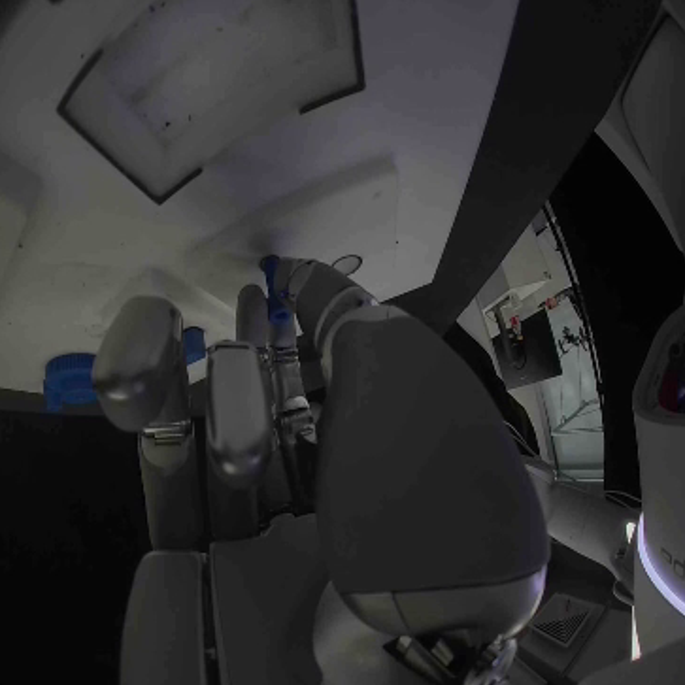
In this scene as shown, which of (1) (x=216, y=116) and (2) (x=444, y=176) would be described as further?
(2) (x=444, y=176)

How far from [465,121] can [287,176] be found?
0.08 meters

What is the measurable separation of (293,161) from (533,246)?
192.7 centimetres

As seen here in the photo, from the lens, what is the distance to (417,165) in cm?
11.2

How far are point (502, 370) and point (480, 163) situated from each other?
199.3 centimetres

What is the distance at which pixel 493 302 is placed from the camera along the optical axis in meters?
1.47

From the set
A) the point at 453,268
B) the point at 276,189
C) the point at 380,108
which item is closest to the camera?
the point at 380,108

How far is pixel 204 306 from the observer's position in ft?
0.51

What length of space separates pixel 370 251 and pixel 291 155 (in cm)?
8.2

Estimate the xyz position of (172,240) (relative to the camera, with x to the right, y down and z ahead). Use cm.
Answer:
(-8.0, -4.0, 10.1)

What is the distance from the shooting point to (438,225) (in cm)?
16.7

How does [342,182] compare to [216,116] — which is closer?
[216,116]

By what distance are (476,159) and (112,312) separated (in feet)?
0.72

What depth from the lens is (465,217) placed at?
0.549 ft

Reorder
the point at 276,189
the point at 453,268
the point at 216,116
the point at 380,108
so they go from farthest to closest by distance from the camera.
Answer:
1. the point at 453,268
2. the point at 276,189
3. the point at 380,108
4. the point at 216,116

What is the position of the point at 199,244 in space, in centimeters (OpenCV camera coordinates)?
(-7.0, -4.0, 11.1)

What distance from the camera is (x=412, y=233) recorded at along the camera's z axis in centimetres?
16.6

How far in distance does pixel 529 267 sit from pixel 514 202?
1662 millimetres

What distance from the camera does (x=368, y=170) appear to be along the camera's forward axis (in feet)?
0.34

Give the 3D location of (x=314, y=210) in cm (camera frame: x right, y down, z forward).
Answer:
(-1.3, -4.9, 11.3)

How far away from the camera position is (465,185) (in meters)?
0.14

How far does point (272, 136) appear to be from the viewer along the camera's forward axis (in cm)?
7.9

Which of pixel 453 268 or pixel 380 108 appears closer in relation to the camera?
pixel 380 108
